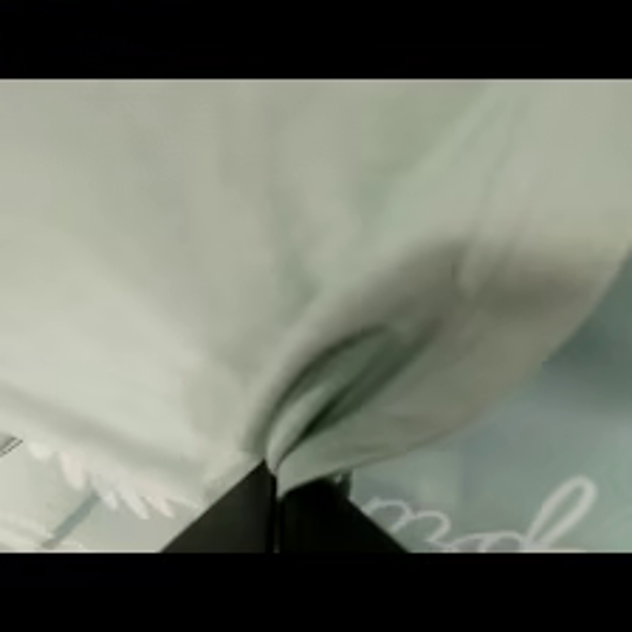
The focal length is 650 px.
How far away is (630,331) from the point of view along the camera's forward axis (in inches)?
4.94

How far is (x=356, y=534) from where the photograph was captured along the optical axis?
13.9 centimetres

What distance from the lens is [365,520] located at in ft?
0.486
